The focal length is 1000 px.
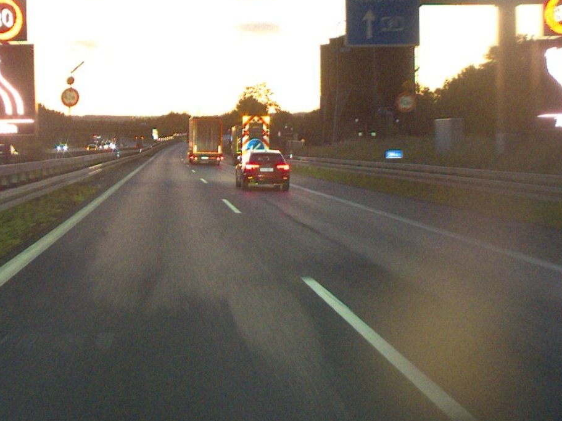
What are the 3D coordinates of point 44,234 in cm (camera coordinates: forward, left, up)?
(1736, 417, -41)

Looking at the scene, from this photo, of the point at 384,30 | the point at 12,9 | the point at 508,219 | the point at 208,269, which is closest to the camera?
the point at 208,269

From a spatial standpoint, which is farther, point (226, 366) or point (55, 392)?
point (226, 366)

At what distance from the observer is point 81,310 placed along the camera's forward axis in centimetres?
938

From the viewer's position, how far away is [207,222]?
2080cm

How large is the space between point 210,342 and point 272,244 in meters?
8.36

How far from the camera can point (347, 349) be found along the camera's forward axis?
7835 mm

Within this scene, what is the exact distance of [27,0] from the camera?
2698 cm

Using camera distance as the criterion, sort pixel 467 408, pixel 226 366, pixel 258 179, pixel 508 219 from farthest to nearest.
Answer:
pixel 258 179
pixel 508 219
pixel 226 366
pixel 467 408

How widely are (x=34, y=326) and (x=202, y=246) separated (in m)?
7.43

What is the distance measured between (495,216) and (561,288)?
1229 cm

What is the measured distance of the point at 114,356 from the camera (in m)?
7.40

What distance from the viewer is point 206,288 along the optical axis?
11.1 meters

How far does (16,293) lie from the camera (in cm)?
1045

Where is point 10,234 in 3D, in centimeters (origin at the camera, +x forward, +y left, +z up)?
(1602, 440, -39)

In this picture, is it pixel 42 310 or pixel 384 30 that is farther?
pixel 384 30

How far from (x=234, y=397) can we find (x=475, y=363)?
2083 millimetres

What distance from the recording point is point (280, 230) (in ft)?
63.0

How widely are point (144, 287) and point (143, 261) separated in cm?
280

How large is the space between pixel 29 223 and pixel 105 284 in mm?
7571

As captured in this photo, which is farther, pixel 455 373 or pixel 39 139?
pixel 39 139

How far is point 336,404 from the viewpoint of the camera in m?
6.09

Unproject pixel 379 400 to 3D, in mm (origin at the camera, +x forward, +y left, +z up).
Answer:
(6348, -606, -1120)
